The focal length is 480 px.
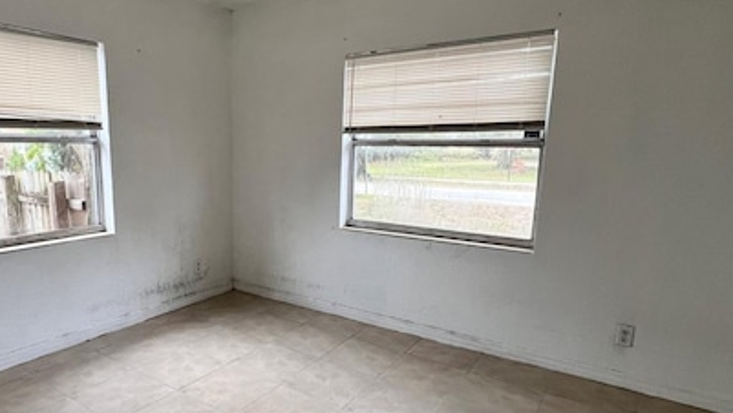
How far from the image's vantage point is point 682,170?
108 inches

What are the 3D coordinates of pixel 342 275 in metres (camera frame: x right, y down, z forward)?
(-0.21, 0.54, 3.70)

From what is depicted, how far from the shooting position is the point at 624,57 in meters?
2.81

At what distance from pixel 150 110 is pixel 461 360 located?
108 inches

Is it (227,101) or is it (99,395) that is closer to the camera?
(99,395)

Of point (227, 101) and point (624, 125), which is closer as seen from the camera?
point (624, 125)

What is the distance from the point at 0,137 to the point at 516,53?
3044 millimetres

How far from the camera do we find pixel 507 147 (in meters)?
3.14

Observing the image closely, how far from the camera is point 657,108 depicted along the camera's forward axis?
2760 millimetres

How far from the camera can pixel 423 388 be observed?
2.75 meters

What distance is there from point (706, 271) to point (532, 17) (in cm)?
162

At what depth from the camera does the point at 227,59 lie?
12.9 ft

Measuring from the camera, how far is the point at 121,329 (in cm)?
316

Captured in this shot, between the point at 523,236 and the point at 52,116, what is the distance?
3024 mm

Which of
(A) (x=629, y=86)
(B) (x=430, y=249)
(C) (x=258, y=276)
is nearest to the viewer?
(A) (x=629, y=86)

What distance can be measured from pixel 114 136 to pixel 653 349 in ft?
11.4

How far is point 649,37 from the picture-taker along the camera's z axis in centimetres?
275

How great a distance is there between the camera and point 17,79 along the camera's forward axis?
250 cm

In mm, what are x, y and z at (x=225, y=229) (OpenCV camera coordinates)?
(-1274, 208, 4100)

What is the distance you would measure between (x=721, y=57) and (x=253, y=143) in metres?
2.92

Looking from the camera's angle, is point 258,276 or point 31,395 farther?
point 258,276

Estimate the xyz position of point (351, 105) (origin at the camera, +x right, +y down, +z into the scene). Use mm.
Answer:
(-140, -731, 3561)

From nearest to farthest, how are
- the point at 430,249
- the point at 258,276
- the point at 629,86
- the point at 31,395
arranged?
the point at 31,395
the point at 629,86
the point at 430,249
the point at 258,276
